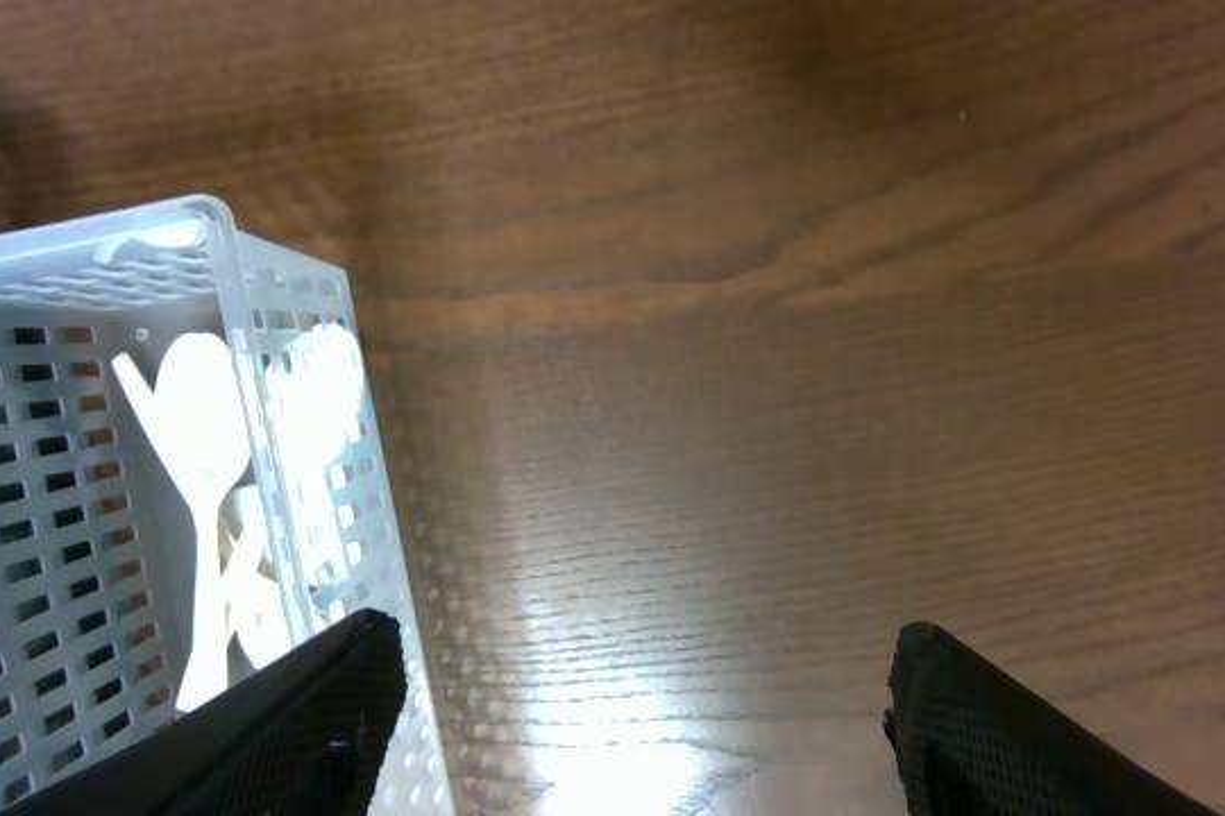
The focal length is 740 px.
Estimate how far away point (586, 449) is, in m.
0.29
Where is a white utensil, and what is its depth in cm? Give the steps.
Pixel: (191, 420)
Edges: (170, 348), (226, 647)
Size in the image = √((226 − 170)² + (647 − 348)²) = 304 px
Actual size ≈ 11.7 cm
Depth = focal length × actual size ÷ size in the image = 740 × 11.7 ÷ 304 = 28.5 cm
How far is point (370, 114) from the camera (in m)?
0.28
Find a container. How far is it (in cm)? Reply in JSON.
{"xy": [55, 520], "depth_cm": 26.6}
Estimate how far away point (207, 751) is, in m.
0.06
